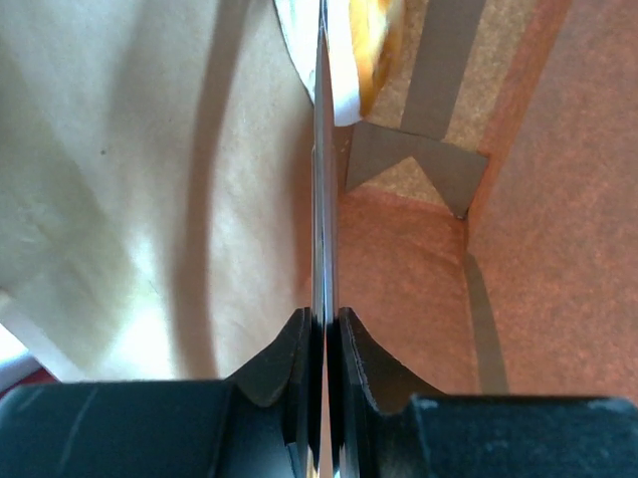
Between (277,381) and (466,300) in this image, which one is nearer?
(277,381)

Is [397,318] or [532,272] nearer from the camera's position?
[532,272]

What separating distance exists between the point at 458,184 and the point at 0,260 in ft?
0.803

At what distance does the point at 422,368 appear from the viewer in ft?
0.677

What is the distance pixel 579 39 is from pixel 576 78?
16mm

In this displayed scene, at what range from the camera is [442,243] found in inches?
10.47

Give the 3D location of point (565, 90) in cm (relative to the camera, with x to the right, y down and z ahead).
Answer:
(11.1, -6.7, 17.5)

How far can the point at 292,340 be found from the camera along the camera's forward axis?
10.4 cm

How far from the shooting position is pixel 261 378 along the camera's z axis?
8.0cm

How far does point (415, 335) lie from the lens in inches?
8.67

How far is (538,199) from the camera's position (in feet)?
0.645

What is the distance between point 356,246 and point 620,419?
0.227 metres

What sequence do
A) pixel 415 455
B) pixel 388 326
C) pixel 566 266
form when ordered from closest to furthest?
pixel 415 455
pixel 566 266
pixel 388 326

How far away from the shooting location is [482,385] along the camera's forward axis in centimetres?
20.3

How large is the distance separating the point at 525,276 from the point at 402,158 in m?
0.109

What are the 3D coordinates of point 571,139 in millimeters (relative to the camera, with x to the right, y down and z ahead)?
(114, -45, 175)

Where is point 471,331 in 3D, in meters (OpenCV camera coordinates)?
(0.088, 0.054, 0.225)

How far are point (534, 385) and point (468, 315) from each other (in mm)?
54

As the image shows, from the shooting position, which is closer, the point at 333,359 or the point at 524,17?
the point at 333,359

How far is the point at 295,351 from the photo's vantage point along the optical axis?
96 mm

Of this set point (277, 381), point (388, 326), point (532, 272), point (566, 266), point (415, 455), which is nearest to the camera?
point (415, 455)

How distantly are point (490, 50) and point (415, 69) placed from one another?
0.134 ft

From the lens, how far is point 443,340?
21.9cm
